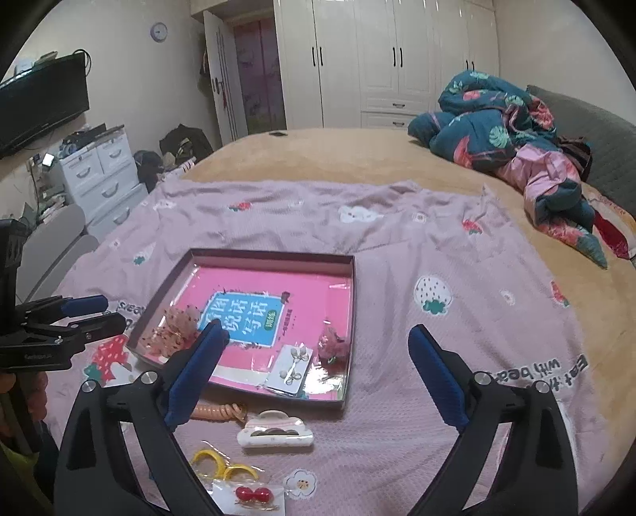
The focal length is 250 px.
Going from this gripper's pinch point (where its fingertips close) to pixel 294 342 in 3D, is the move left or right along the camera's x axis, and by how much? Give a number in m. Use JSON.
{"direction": "left", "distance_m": 0.029}

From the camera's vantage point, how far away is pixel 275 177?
2.545 feet

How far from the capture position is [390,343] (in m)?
0.28

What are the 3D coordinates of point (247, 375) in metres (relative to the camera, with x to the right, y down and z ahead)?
(-0.084, 0.141, 0.269)

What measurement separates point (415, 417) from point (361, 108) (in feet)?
8.54

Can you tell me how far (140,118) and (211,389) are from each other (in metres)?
2.27

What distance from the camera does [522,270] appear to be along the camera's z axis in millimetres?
341

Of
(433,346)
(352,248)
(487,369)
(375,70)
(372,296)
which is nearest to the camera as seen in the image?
(433,346)

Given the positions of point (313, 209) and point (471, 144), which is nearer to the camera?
point (313, 209)

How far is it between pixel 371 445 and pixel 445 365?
7.41 inches

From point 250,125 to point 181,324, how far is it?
3.67 metres

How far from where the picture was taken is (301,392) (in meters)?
0.25

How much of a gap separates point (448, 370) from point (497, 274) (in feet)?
1.26

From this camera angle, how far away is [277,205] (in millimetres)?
569

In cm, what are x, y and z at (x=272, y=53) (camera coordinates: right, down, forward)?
(-58.8, -284.0, 239.1)

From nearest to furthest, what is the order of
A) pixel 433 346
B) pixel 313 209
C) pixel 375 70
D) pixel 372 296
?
pixel 433 346 → pixel 372 296 → pixel 313 209 → pixel 375 70

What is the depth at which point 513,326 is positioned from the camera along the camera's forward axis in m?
0.26

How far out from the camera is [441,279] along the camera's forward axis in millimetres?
351

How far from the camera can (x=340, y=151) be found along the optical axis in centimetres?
98.8

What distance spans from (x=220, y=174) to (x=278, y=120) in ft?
9.10

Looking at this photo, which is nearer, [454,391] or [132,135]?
[454,391]

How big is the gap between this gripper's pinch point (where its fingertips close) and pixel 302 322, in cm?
20.6

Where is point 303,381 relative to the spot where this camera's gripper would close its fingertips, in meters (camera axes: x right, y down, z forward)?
(-0.015, 0.102, 0.127)

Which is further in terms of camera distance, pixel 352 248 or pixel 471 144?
pixel 471 144

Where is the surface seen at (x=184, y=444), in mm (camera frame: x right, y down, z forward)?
(-151, 211, 189)

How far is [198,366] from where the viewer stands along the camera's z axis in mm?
84

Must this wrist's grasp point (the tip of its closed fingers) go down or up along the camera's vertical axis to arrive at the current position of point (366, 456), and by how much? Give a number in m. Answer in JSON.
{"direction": "down", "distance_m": 0.161}
